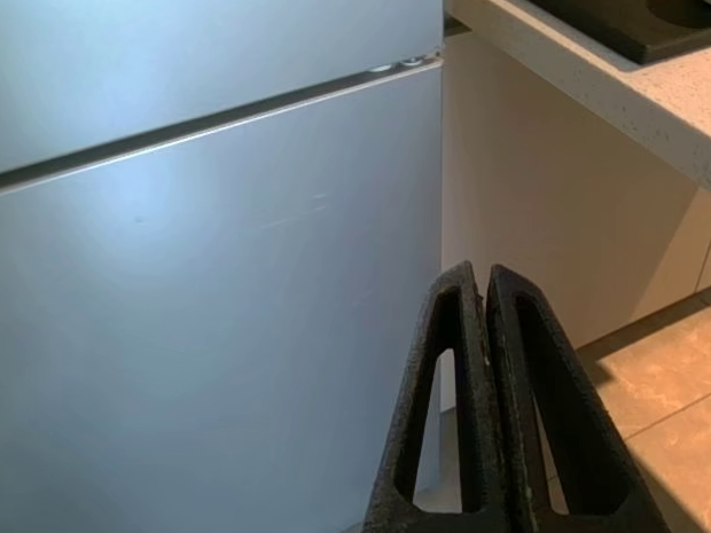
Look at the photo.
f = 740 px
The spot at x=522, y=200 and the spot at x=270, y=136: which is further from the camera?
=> The spot at x=522, y=200.
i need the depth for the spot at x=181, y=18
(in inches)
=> Around 24.5 inches.
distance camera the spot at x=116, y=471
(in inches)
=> Around 34.8 inches.
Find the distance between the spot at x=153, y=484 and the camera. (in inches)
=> Around 36.4 inches.
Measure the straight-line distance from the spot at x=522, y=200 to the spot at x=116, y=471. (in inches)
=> Around 25.2 inches.
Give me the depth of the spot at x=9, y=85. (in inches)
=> Around 23.5 inches.
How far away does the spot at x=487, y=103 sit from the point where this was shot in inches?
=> Around 36.3 inches.
